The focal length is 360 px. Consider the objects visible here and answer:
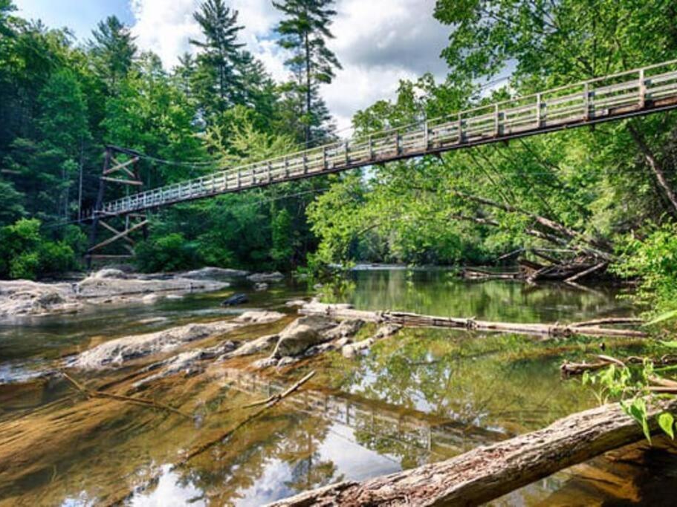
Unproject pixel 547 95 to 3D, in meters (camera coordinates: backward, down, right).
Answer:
(-10.62, -4.66, 6.14)

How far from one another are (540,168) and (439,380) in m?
9.81

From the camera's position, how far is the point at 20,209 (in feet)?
55.0

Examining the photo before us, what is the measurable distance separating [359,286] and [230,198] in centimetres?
1273

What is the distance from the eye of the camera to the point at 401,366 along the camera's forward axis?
5.16 metres

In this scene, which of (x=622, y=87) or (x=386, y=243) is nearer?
(x=622, y=87)

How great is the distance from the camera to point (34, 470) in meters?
2.78

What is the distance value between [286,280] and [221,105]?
2358 centimetres

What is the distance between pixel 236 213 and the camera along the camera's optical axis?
24437mm

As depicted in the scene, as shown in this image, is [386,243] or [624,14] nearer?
[624,14]

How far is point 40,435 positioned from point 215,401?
1.60m

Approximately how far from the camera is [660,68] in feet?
29.3

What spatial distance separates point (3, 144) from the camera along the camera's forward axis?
21.4 meters

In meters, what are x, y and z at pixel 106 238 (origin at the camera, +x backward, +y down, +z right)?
(-24.09, -1.02, -15.85)

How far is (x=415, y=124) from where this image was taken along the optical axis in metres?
10.9

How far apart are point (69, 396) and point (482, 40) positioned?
1286cm

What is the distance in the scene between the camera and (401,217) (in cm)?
1203

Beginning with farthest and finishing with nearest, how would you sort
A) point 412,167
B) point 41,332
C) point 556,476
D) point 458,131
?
1. point 412,167
2. point 458,131
3. point 41,332
4. point 556,476

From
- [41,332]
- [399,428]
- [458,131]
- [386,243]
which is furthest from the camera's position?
[386,243]

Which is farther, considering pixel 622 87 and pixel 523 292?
pixel 523 292

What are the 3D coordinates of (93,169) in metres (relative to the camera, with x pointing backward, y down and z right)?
(-25.83, -6.16, -17.99)

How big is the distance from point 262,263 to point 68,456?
74.2 feet

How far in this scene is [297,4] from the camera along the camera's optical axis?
92.2 ft
